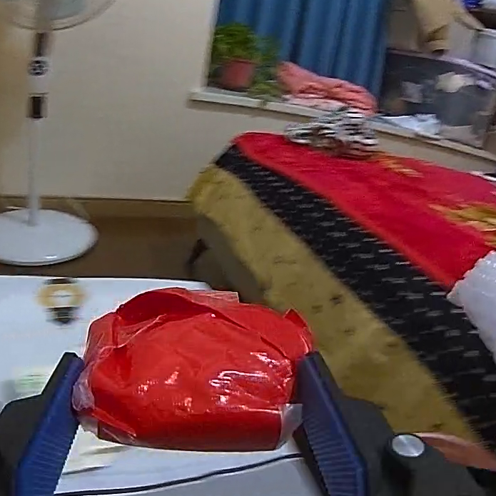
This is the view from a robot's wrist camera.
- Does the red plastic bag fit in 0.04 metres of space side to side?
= No.
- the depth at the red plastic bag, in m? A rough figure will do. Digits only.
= 0.11
